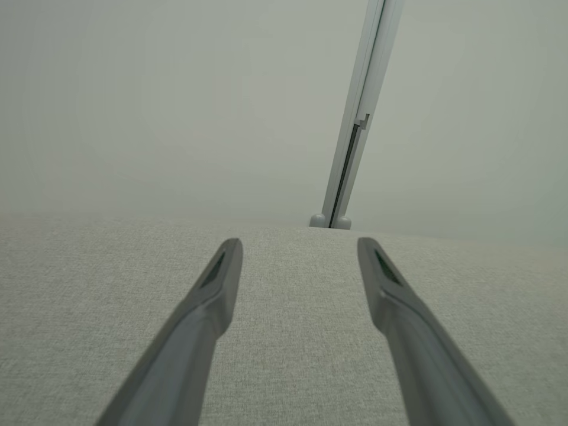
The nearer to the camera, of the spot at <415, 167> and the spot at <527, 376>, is the spot at <527, 376>.
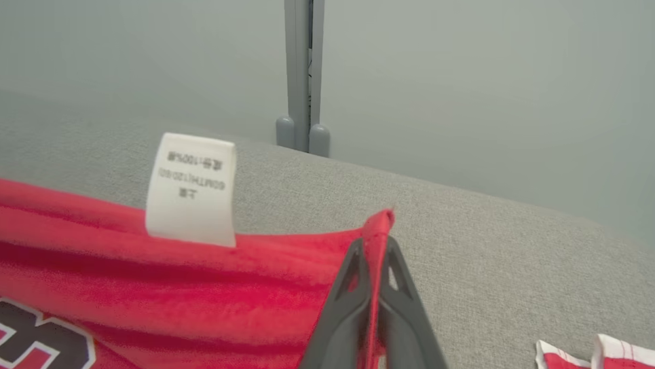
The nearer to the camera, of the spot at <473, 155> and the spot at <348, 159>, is the spot at <473, 155>.
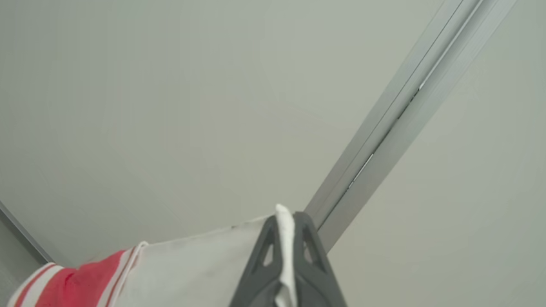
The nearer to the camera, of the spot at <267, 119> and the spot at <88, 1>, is the spot at <267, 119>.
